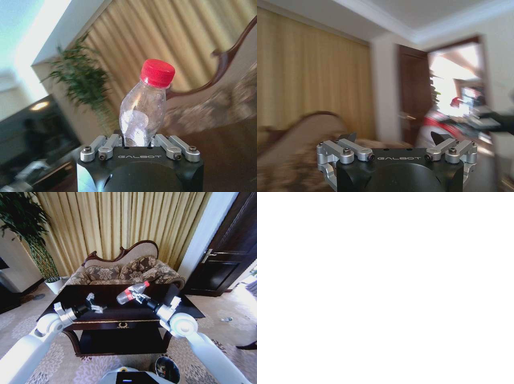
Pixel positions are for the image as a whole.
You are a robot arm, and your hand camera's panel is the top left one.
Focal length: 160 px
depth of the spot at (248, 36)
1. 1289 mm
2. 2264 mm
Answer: 1. 1289 mm
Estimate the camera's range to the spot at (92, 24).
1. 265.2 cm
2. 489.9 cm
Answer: 1. 265.2 cm
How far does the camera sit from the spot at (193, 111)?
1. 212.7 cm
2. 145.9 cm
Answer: 2. 145.9 cm
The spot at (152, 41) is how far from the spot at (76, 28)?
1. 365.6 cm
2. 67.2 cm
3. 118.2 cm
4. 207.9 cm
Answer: 3. 118.2 cm
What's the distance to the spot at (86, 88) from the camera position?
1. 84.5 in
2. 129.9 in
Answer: 1. 84.5 in
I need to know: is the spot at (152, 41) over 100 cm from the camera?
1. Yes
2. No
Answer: 1. Yes
